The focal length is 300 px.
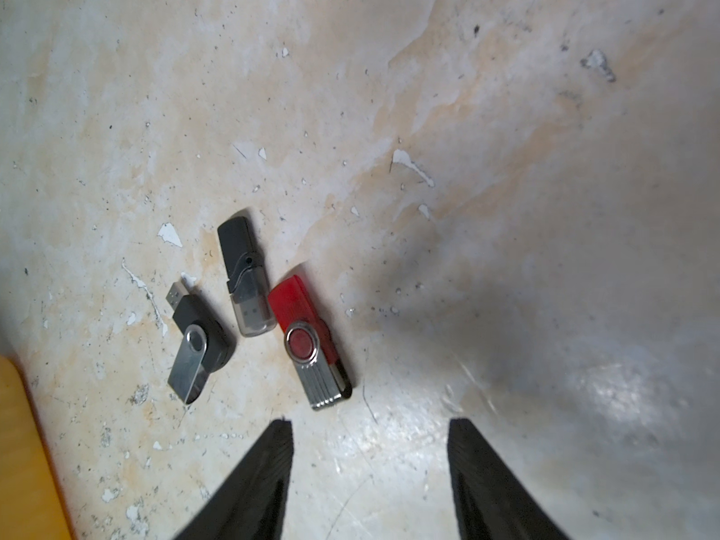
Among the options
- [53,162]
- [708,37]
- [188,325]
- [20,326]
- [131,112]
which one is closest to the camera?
[708,37]

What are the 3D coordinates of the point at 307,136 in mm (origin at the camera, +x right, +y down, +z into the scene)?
(-24, -57, 136)

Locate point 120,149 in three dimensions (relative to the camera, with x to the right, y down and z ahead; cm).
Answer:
(-15.1, -7.1, 18.7)

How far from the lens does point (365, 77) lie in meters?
0.12

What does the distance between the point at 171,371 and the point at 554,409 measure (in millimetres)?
179

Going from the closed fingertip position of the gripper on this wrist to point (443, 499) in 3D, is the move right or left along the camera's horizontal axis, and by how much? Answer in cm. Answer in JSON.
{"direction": "right", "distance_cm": 2.9}

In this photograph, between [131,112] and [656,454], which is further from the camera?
[131,112]

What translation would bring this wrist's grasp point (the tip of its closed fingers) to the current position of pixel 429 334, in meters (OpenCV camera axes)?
(0.024, -0.026, 0.025)

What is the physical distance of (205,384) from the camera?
0.549 ft

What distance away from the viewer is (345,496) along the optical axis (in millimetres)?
139

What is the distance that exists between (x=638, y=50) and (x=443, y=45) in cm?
5.9

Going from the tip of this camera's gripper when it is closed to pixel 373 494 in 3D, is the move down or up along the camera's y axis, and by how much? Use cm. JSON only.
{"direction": "down", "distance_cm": 4.1}

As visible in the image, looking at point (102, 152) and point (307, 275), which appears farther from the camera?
point (102, 152)

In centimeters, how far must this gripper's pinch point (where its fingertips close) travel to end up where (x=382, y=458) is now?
4.4

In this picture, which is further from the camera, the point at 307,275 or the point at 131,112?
the point at 131,112

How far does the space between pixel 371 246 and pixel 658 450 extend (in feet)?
0.36

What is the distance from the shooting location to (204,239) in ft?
0.54

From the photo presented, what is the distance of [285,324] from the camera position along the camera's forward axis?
13.5 cm

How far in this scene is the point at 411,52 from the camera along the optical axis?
117mm

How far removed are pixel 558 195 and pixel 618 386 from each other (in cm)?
6.0

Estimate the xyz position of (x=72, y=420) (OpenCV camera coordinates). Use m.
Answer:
(-0.216, 0.105, 0.224)

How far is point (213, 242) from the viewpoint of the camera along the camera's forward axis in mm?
161

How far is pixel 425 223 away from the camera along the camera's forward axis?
11.8cm

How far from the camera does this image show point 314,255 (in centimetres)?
13.8

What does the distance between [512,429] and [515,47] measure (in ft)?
0.41

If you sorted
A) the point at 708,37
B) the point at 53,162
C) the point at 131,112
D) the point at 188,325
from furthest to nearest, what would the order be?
the point at 53,162 → the point at 131,112 → the point at 188,325 → the point at 708,37

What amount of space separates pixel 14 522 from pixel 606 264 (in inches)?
14.57
